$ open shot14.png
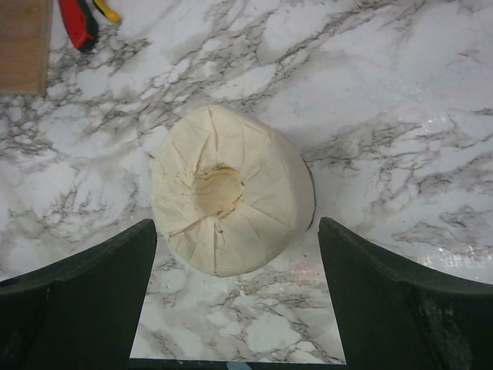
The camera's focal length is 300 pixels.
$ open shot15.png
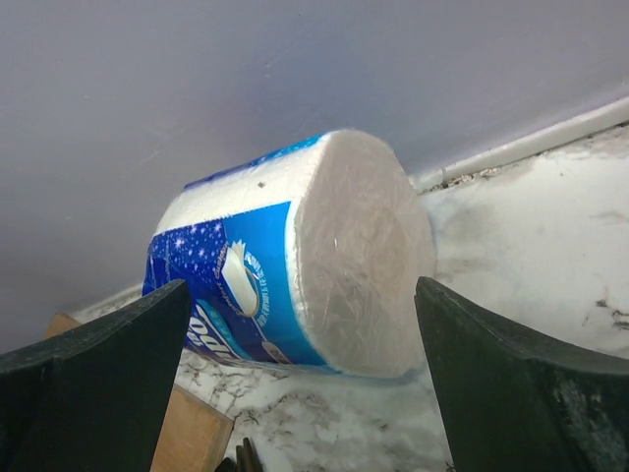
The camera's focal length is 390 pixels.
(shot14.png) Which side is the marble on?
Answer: right
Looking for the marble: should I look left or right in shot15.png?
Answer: right
